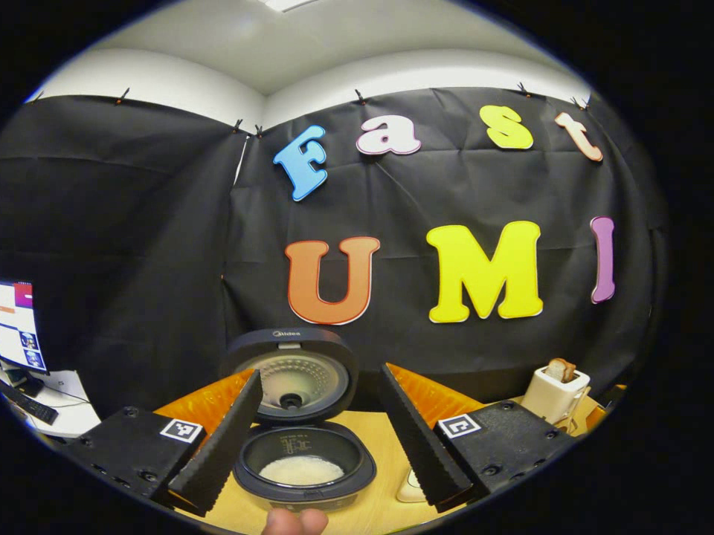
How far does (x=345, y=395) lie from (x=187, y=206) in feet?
2.84

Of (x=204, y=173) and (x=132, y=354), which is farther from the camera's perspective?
(x=204, y=173)

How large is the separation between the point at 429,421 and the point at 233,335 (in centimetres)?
87.3

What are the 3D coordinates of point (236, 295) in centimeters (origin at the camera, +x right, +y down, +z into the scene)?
(-43.1, 11.6, 76.8)

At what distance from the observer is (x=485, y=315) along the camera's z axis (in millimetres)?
541

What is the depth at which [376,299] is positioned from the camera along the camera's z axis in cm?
65.3

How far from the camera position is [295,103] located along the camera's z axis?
105.9 cm

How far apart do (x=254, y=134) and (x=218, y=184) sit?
0.41 meters

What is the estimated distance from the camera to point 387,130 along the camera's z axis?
70.2 cm

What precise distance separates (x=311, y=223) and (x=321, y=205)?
79 mm

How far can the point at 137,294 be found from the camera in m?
0.52

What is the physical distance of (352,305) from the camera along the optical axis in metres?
0.67

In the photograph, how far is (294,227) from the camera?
2.615ft

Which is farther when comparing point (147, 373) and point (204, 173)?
point (204, 173)

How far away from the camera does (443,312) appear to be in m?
0.58

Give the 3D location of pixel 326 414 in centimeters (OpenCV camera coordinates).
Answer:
(-4.4, 31.2, 35.8)

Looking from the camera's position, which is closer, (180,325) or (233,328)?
(180,325)
